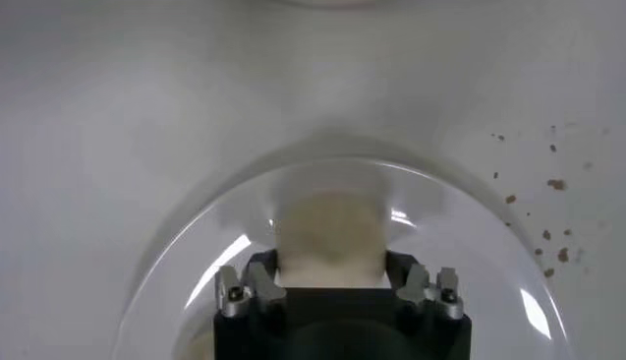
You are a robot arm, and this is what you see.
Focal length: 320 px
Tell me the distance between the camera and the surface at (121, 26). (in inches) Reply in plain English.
About 10.1in from the camera.

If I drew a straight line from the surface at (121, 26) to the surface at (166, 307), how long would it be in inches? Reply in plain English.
Straight line: 8.7in.

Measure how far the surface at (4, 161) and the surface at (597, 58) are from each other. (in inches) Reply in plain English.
Straight line: 19.0in.

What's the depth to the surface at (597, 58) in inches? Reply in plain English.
Roughly 10.5in.

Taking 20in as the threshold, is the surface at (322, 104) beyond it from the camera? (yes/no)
No

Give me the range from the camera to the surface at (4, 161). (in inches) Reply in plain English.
It's 9.7in away.

